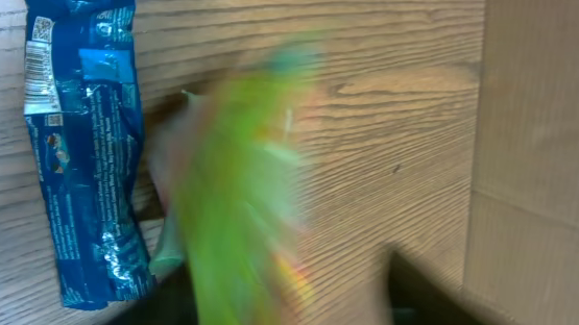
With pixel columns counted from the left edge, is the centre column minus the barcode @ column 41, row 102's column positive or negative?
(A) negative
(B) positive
B
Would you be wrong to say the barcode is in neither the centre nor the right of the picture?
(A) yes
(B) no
B
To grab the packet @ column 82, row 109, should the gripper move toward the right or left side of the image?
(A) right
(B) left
B
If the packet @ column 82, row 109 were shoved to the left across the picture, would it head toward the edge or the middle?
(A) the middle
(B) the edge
B
